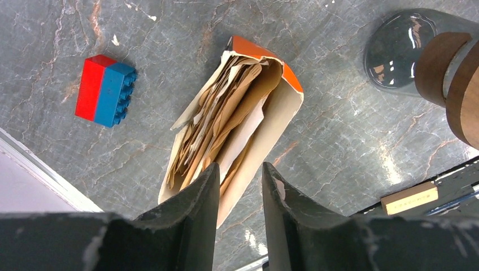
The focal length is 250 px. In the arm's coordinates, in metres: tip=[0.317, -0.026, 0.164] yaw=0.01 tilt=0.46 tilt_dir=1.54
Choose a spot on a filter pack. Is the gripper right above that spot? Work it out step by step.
Filter pack: pixel (277, 124)
Where the gripper would land: (239, 145)
Offset right in the image ≈ 0.025 m
Offset up in the image ≈ 0.017 m
Image right, in the arm's axes = (cos(yaw), sin(yaw)) = (cos(0.01), sin(0.01)) = (1.000, 0.010)
Image up, in the arm's axes = (-sin(yaw), cos(yaw)) = (-0.010, 1.000)
Move = offset right * image right + offset up * image up = 0.025 * (1.000, 0.010) + 0.017 * (-0.010, 1.000) = (0.025, 0.017) m
New position = tip + move = (0.317, -0.026) + (0.025, 0.017) = (0.342, -0.009) m
Length of the move = sqrt(0.025^2 + 0.017^2) = 0.030 m
Lined up (within 0.02 m)? 0.030 >= 0.02, so no
